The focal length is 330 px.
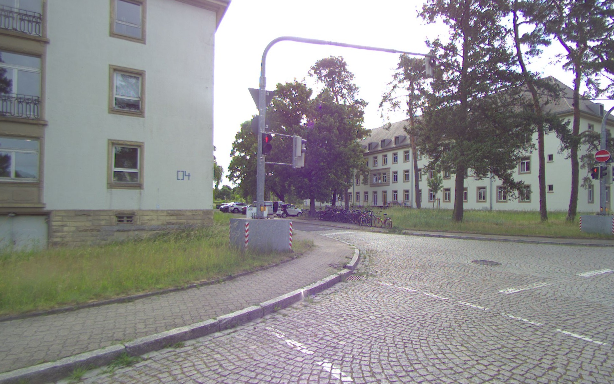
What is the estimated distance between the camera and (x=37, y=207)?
14.6 meters

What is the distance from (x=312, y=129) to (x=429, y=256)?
67.2 feet

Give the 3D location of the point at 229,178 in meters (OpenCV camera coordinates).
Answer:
(-13.45, -2.24, 57.42)

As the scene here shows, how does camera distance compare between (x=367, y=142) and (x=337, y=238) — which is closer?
(x=337, y=238)

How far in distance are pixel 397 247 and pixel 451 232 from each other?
20.7 feet

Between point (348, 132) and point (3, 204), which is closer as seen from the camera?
point (3, 204)

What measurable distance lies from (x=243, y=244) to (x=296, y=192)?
75.1ft

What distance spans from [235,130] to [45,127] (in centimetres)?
4527

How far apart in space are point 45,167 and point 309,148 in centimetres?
1816

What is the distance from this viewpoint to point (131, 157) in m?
19.1

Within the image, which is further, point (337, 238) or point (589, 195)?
point (589, 195)

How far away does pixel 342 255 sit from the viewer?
31.1 feet

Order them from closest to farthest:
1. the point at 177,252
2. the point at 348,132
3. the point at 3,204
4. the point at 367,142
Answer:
the point at 177,252 < the point at 3,204 < the point at 348,132 < the point at 367,142

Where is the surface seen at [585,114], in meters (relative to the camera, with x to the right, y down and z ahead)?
(32.92, -8.83, 38.32)

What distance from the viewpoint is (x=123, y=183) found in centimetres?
1614

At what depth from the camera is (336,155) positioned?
29.5m

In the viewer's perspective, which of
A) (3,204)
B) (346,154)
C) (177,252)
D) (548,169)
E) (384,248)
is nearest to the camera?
(177,252)

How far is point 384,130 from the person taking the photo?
239 ft

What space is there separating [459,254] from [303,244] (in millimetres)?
4795

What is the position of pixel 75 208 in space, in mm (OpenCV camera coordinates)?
(-10540, 734, 15225)

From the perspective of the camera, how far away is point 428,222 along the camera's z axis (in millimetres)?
19861

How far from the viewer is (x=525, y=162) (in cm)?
4411

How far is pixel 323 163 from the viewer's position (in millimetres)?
29754
